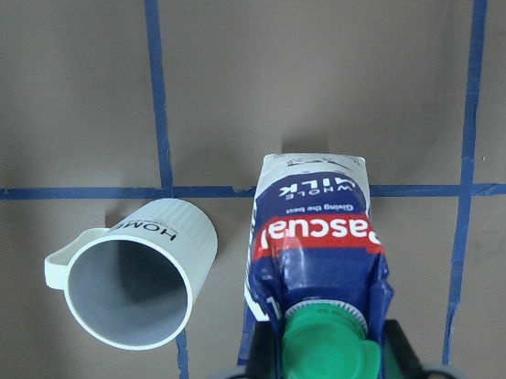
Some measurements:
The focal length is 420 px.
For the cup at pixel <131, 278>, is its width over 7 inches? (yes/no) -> No
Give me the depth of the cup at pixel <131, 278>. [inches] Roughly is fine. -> 14 inches
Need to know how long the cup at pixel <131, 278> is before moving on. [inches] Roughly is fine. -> 5 inches
